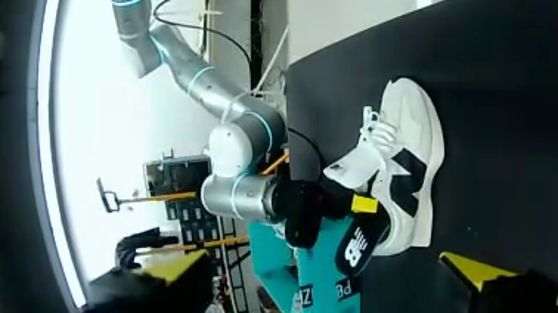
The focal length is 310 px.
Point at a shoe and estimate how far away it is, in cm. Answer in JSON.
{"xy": [406, 135], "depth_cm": 45.0}
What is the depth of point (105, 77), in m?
2.629
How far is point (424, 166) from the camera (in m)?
0.452
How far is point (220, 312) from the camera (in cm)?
303.5
